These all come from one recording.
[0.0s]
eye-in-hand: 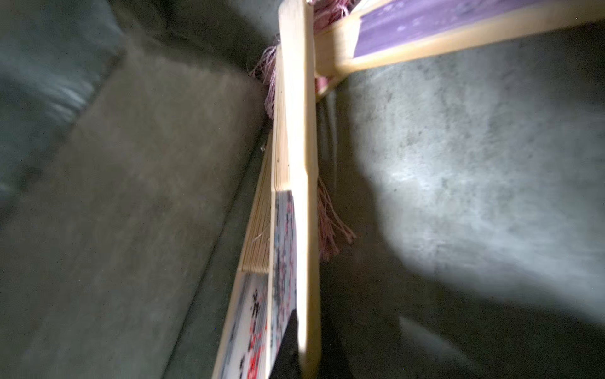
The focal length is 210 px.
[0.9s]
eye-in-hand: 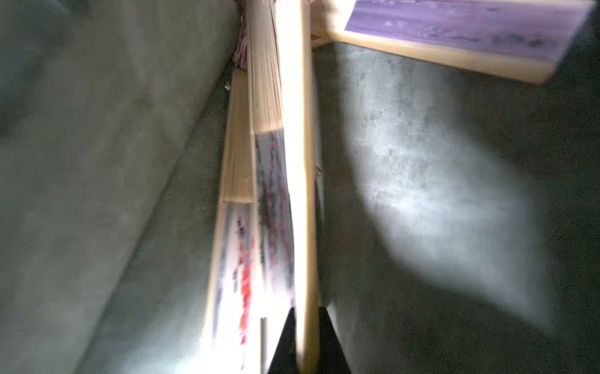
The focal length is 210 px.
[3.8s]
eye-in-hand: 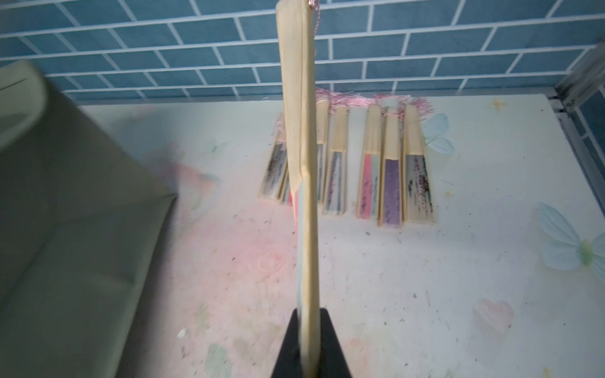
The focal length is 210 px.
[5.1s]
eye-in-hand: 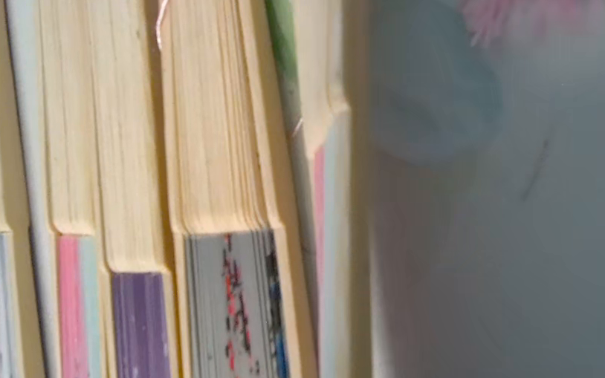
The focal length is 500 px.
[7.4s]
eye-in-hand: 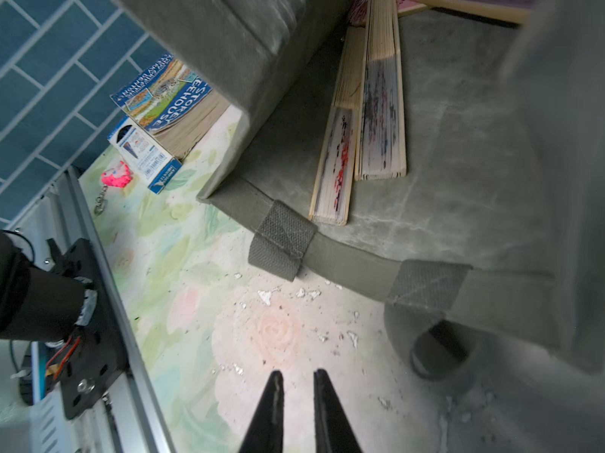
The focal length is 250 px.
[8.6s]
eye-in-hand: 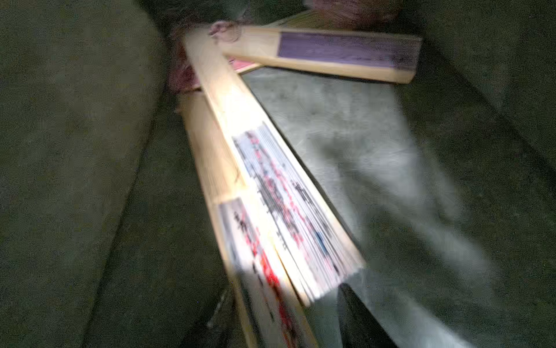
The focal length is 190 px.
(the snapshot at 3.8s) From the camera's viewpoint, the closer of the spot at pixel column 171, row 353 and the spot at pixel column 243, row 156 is the spot at pixel column 171, row 353.
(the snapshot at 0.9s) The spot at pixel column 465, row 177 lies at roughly 0.073 m from the camera.
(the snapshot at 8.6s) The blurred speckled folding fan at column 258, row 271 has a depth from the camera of 0.099 m.
